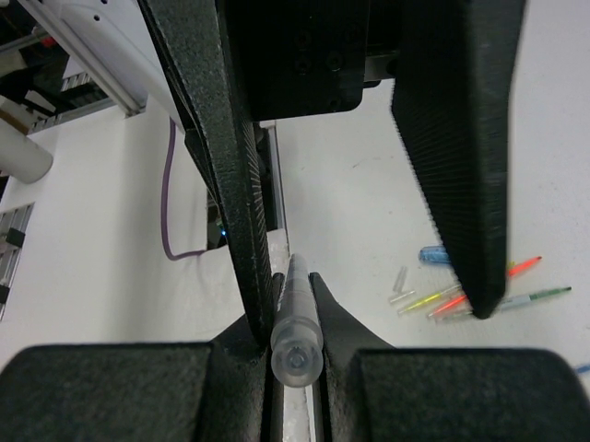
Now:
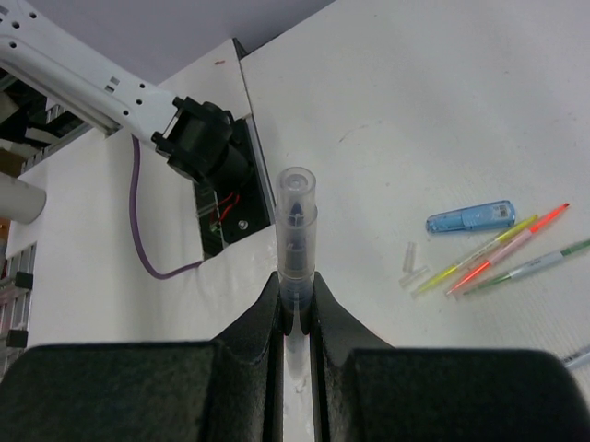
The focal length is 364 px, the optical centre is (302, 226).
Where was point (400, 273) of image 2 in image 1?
[390, 292]
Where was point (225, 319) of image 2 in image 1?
[220, 308]
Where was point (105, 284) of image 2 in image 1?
[102, 255]
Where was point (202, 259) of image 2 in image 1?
[205, 248]
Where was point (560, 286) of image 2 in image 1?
[525, 325]
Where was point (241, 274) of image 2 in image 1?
hidden
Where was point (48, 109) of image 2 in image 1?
[66, 76]
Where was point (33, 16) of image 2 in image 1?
[117, 2]
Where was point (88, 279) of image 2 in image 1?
[84, 248]
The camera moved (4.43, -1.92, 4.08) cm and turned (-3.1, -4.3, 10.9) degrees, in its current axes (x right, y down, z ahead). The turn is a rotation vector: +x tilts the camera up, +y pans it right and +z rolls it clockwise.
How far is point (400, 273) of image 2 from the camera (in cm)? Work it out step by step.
Same point in image 1: (390, 292)
Lens distortion: small
Without the rotation = (390, 292) rotated by (3.1, 4.3, -10.9) degrees = (428, 253)
Shift in x = 428 − 400 = 28 px
Pixels from centre = 428 − 302 = 126 px
Depth = (focal length × move right − pixels from centre × move ahead) / shift = (364 × 4.43 − 126 × 4.08) / 28 = (1612.52 − 514.08) / 28 = 1098.44 / 28 = 39.2 cm
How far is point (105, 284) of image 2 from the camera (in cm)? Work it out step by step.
Same point in image 1: (102, 255)
Lens distortion: small
Without the rotation = (102, 255) rotated by (3.1, 4.3, -10.9) degrees = (144, 268)
Shift in x = 144 − 105 = 39 px
Pixels from centre = 144 − 302 = -158 px
Depth = (focal length × move right − pixels from centre × move ahead) / shift = (364 × 4.43 − (-158) × 4.08) / 39 = (1612.52 − (-644.64)) / 39 = 2257.16 / 39 = 57.9 cm
